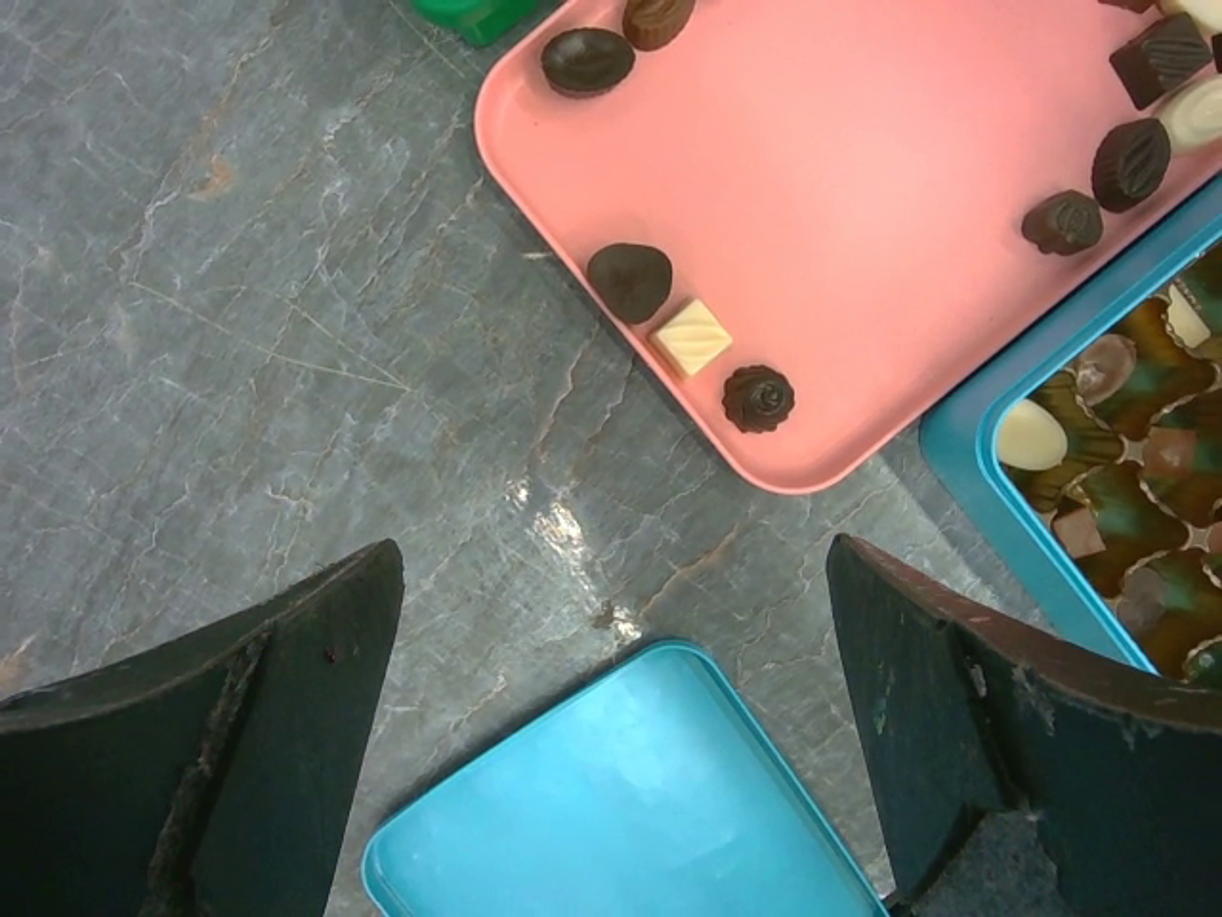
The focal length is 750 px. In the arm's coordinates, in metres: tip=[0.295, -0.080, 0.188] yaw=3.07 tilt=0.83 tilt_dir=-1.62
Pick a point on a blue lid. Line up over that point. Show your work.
Blue lid: at (642, 801)
Going straight down, the gripper lands at: (629, 482)
Offset right in the picture ≈ 0.004 m
Offset up in the picture ≈ -0.145 m
Picture right, in the arm's axes = (cos(yaw), sin(yaw)) = (cos(3.07), sin(3.07)) = (-0.997, 0.072)
Picture up, in the arm's axes = (-sin(yaw), cos(yaw)) = (-0.072, -0.997)
Move = offset right · picture right + offset up · picture up = 0.004 · (-0.997, 0.072) + (-0.145) · (-0.072, -0.997) = (0.006, 0.145) m
Target = tip + move = (0.295, -0.080) + (0.006, 0.145) = (0.301, 0.065) m
Length of the move = √(0.006² + 0.145²) = 0.145 m
Lined up before the move (within 0.02 m)? 0.145 ≥ 0.02, so no
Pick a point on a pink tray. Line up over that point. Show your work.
Pink tray: at (833, 167)
Going straight down, the gripper lands at: (629, 482)
Offset right in the picture ≈ 0.087 m
Offset up in the picture ≈ 0.133 m
Picture right, in the arm's axes = (cos(yaw), sin(yaw)) = (cos(3.07), sin(3.07)) = (-0.997, 0.072)
Picture up, in the arm's axes = (-sin(yaw), cos(yaw)) = (-0.072, -0.997)
Move = offset right · picture right + offset up · picture up = 0.087 · (-0.997, 0.072) + 0.133 · (-0.072, -0.997) = (-0.096, -0.126) m
Target = tip + move = (0.295, -0.080) + (-0.096, -0.126) = (0.199, -0.206) m
Length of the move = √((-0.096)² + (-0.126)²) = 0.158 m
Lined up before the move (within 0.02 m)? 0.158 ≥ 0.02, so no
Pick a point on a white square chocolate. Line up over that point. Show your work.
White square chocolate: at (694, 335)
Going straight down, the gripper lands at: (629, 482)
Offset right in the picture ≈ 0.027 m
Offset up in the picture ≈ 0.061 m
Picture right, in the arm's axes = (cos(yaw), sin(yaw)) = (cos(3.07), sin(3.07)) = (-0.997, 0.072)
Picture up, in the arm's axes = (-sin(yaw), cos(yaw)) = (-0.072, -0.997)
Move = offset right · picture right + offset up · picture up = 0.027 · (-0.997, 0.072) + 0.061 · (-0.072, -0.997) = (-0.031, -0.059) m
Target = tip + move = (0.295, -0.080) + (-0.031, -0.059) = (0.264, -0.139) m
Length of the move = √((-0.031)² + (-0.059)²) = 0.067 m
Lined up before the move (within 0.02 m)? 0.067 ≥ 0.02, so no
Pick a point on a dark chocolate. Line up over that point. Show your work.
Dark chocolate: at (1135, 153)
Going straight down, the gripper lands at: (629, 482)
Offset right in the picture ≈ 0.206 m
Offset up in the picture ≈ 0.133 m
Picture right, in the arm's axes = (cos(yaw), sin(yaw)) = (cos(3.07), sin(3.07)) = (-0.997, 0.072)
Picture up, in the arm's axes = (-sin(yaw), cos(yaw)) = (-0.072, -0.997)
Move = offset right · picture right + offset up · picture up = 0.206 · (-0.997, 0.072) + 0.133 · (-0.072, -0.997) = (-0.215, -0.118) m
Target = tip + move = (0.295, -0.080) + (-0.215, -0.118) = (0.080, -0.198) m
Length of the move = √((-0.215)² + (-0.118)²) = 0.245 m
Lined up before the move (within 0.02 m)? 0.245 ≥ 0.02, so no
